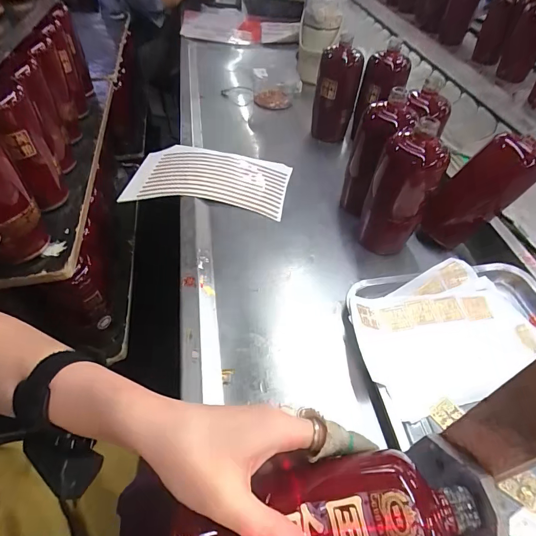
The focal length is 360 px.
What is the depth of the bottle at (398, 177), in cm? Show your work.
Endpoints: (434, 119), (368, 251)
Actual span ≈ 20.2 cm
Span in the image = sqrt((434 - 368)^2 + (251 - 119)^2) = 148 px
Distance from the camera = focal length * actual span / span in the image = 360 * 20.2 / 148 = 49.1 cm
